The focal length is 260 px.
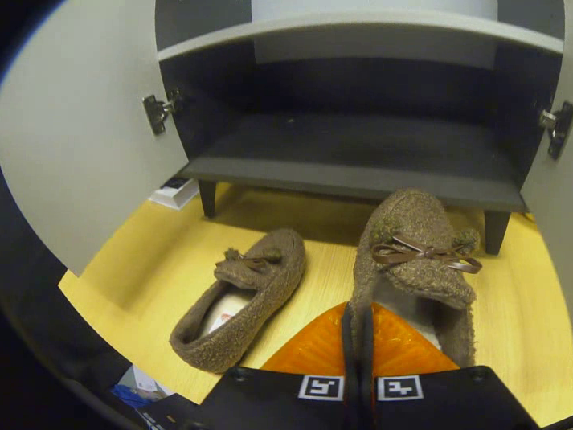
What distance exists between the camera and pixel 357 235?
0.358 metres

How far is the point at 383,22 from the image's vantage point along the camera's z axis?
0.139 m

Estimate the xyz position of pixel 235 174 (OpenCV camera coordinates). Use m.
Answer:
(-0.068, -0.059, 0.332)

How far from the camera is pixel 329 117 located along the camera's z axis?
17.24 inches

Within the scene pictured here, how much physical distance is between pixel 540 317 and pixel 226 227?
48.5cm

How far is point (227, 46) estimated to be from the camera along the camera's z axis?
1.227 feet

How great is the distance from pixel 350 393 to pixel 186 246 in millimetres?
395

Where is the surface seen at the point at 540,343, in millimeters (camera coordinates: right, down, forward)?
(268, 185, 148)

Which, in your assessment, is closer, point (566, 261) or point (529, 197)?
point (566, 261)

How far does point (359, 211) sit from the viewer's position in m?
0.395

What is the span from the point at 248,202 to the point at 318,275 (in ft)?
0.703

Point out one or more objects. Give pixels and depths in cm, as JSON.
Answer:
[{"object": "dark bottom shelf", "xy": [357, 161], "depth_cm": 30.3}]

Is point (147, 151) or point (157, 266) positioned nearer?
point (147, 151)

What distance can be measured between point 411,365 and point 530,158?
262 mm

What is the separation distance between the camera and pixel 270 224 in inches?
16.26

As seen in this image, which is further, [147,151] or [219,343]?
[147,151]

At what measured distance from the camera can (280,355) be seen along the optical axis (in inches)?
3.78

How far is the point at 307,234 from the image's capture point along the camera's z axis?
0.380 metres
